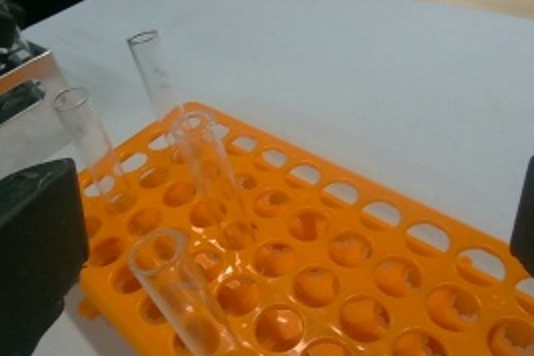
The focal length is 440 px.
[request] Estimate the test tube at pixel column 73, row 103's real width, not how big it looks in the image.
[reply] 1.5 centimeters.
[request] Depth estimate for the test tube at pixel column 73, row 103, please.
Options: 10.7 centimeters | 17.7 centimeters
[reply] 17.7 centimeters
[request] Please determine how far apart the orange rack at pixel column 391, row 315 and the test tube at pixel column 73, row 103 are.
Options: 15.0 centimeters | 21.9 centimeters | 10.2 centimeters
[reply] 15.0 centimeters
